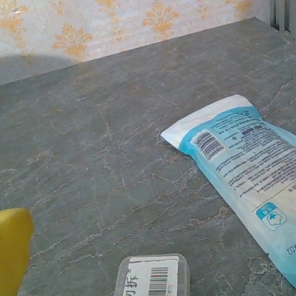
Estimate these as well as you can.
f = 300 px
Query: left or right to line up w/ the blue-and-white packet at [279, 182]?
Result: right
Query: How far does the hand need to go straight ahead to be even with the blue-and-white packet at [279, 182]? Use metres. No need to be exact.
Result: 0.10
